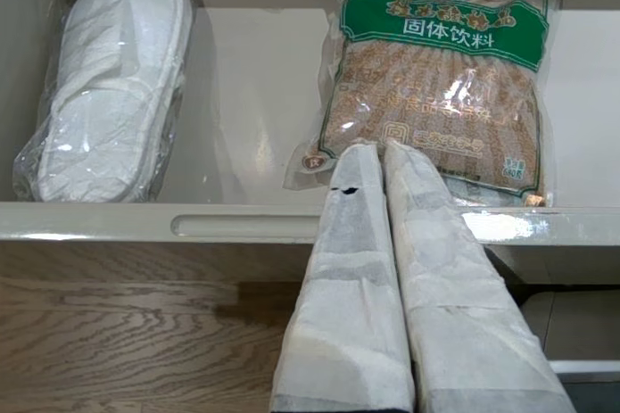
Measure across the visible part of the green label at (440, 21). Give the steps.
Real size ≈ 18.9 cm
Edges: (343, 5), (544, 39)
Size in pixels = √((544 - 343)² + (39 - 5)²) = 204 px
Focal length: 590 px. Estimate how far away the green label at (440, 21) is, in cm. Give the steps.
Depth = focal length × real size / size in pixels = 590 × 18.9 / 204 = 54.7 cm
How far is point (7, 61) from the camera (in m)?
0.48
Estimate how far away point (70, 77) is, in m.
0.49
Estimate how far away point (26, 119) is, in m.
0.51
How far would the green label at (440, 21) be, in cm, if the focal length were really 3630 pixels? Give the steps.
Depth = focal length × real size / size in pixels = 3630 × 18.9 / 204 = 336.3 cm
